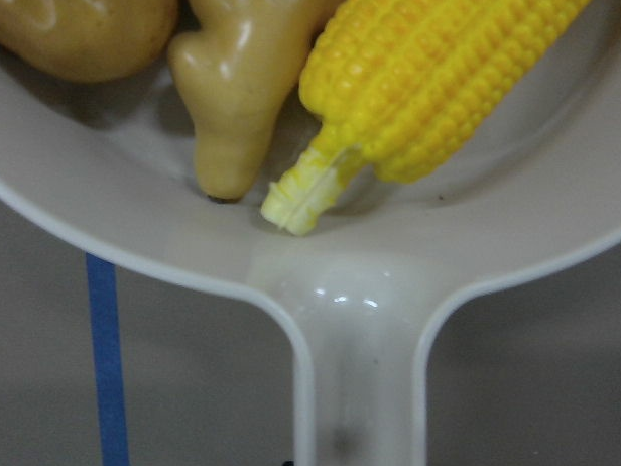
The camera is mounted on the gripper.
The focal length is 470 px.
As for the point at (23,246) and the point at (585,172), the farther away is the point at (23,246).
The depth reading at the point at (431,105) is 0.122 m.
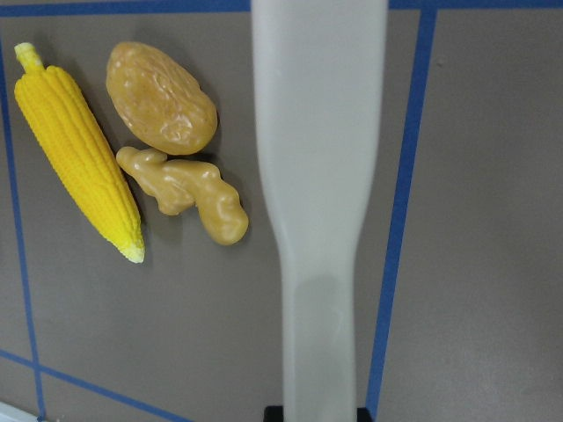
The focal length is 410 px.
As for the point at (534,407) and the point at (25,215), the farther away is the point at (25,215).
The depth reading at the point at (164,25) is 0.321 m.
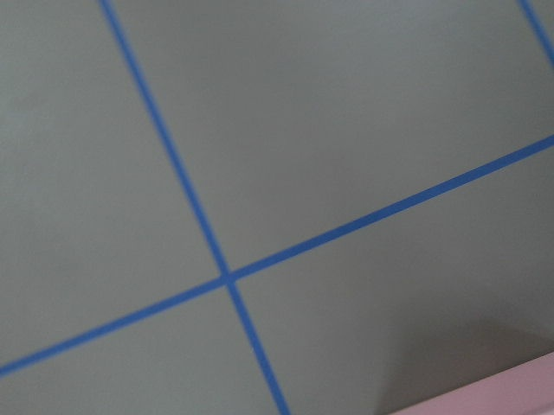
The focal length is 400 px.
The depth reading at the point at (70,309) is 0.403 m.
